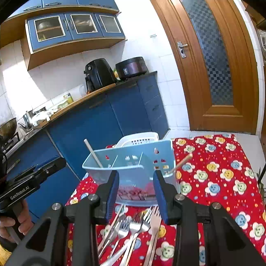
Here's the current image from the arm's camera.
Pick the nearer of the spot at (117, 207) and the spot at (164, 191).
spot at (164, 191)
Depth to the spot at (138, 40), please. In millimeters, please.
1192
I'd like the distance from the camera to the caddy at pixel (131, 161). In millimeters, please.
287
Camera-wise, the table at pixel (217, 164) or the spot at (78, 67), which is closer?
table at pixel (217, 164)
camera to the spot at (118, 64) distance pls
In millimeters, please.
1178
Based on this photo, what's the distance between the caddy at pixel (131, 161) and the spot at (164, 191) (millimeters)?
206
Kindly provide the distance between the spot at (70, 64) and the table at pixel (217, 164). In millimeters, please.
1445
